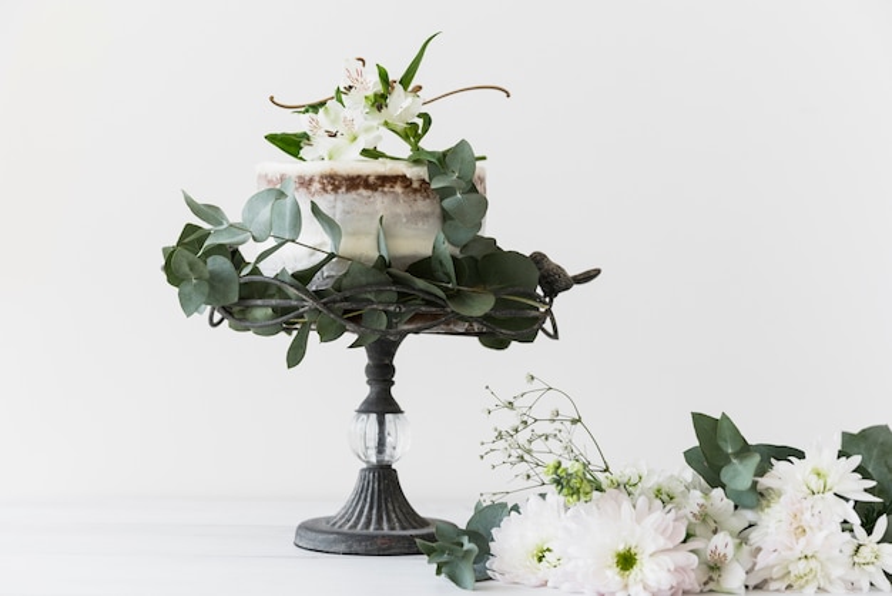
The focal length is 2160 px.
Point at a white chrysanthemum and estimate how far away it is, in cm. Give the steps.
Location: (821, 478)
Edges: (768, 471), (875, 484)
Apparent span = sqrt((875 - 768)^2 + (484 - 471)^2) = 108 px
Real span: about 7.0 cm
Distance = focal length * real span / apparent span = 2160 * 7.0 / 108 = 140.0 cm
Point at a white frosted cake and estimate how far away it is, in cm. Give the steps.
Location: (359, 211)
Edges: (260, 186), (485, 191)
Apparent span = sqrt((485 - 260)^2 + (191 - 186)^2) = 225 px
Real span: about 15.5 cm
Distance = focal length * real span / apparent span = 2160 * 15.5 / 225 = 148.8 cm
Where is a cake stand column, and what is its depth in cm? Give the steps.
Location: (378, 481)
Edges: (364, 552), (389, 338)
Apparent span = sqrt((389 - 364)^2 + (552 - 338)^2) = 215 px
Real span: about 15.6 cm
Distance = focal length * real span / apparent span = 2160 * 15.6 / 215 = 156.7 cm
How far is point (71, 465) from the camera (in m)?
1.994
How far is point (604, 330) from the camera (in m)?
2.013
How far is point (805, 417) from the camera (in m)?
2.037
